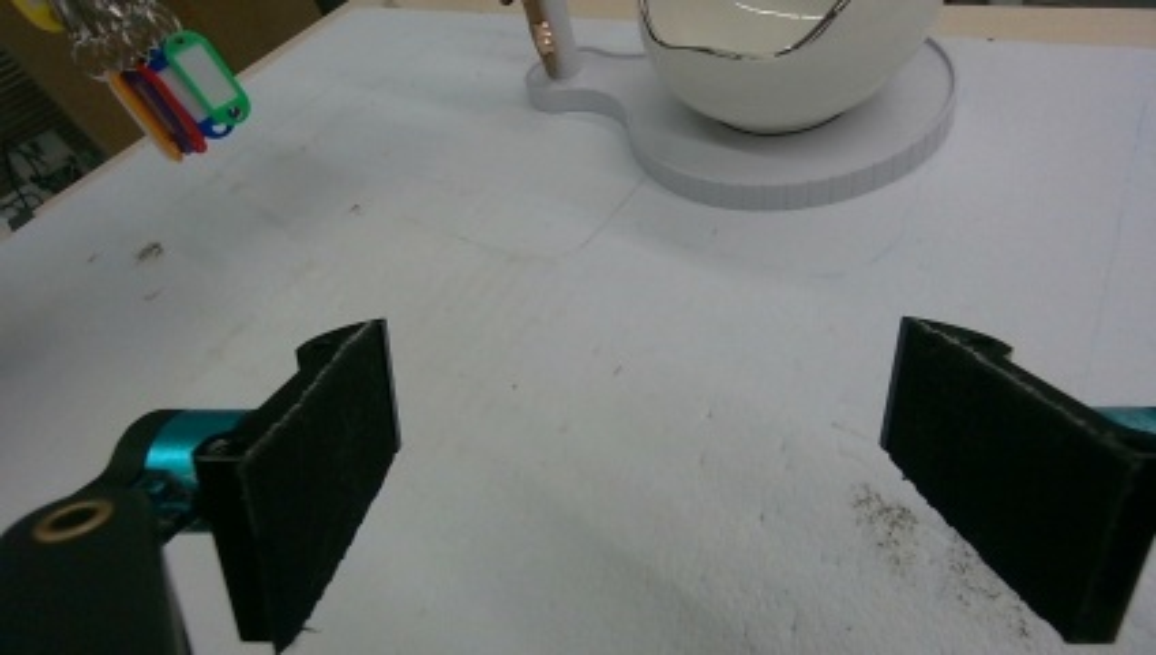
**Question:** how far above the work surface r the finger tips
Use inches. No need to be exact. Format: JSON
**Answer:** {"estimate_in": 4}

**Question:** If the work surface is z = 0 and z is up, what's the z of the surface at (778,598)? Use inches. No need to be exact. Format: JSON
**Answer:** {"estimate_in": 0}

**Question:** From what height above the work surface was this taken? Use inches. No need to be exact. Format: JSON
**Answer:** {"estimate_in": 8}

